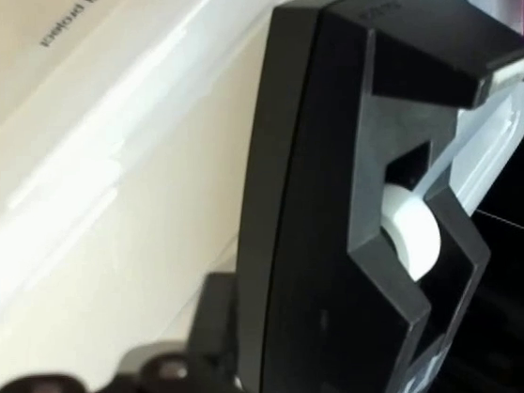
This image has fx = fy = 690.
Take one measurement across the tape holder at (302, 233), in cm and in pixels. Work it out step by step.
True size ≈ 8.9 cm
Edge pixels: (246, 173), (482, 239)
Apparent size = √((482 - 246)² + (239 - 173)²) = 245 px
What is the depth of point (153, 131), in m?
0.183
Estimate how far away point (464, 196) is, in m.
0.426
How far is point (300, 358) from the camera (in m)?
0.241
